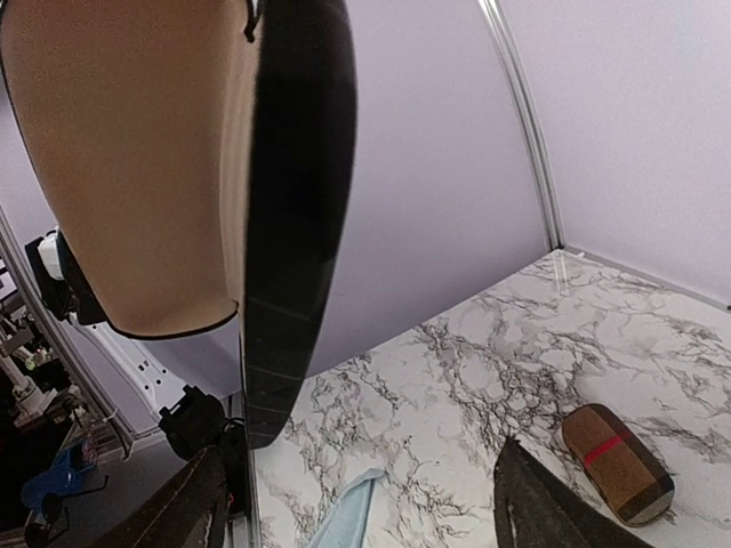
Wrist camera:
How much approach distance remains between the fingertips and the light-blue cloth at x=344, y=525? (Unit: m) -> 0.155 m
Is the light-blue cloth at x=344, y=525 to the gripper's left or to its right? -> Left
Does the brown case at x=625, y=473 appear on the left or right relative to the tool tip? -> Right
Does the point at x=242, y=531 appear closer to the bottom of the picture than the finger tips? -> Yes
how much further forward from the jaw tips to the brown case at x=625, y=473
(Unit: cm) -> 9.9 cm
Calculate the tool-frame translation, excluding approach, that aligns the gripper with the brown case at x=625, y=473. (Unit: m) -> 0.246 m right, 0.197 m down
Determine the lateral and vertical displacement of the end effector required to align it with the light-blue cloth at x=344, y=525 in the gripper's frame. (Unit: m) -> 0.014 m left, 0.335 m down
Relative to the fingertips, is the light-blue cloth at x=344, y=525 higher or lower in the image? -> Lower
